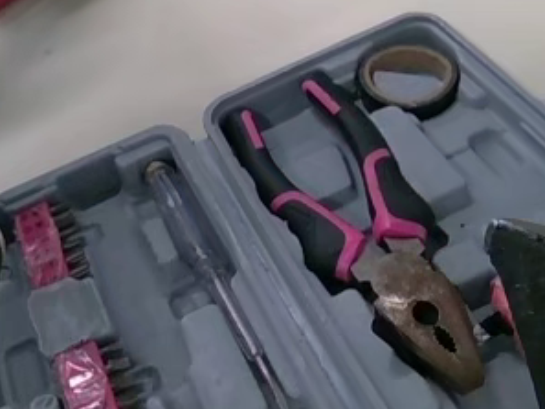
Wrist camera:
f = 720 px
How far does the surface at <155, 351> lie from the point of view of this shot?
(A) 8.5 cm (B) 46.4 cm (C) 14.9 cm (D) 26.3 cm
=> D
Depth to the surface at <307, 145>, please.
(A) 31.4 cm (B) 48.9 cm
=> A
Camera distance of the surface at <300, 65>?
(A) 32.4 cm (B) 68.8 cm (C) 145.8 cm (D) 15.3 cm
=> A
depth of the surface at <263, 94>
(A) 17.1 cm (B) 32.5 cm
=> B
Check which of the surface at <167, 406> and the surface at <173, 180> is farther from the camera.
(A) the surface at <167, 406> (B) the surface at <173, 180>
=> B
How far back from the lens is the surface at <118, 244>?
(A) 29.9 cm (B) 14.9 cm (C) 7.4 cm
=> A
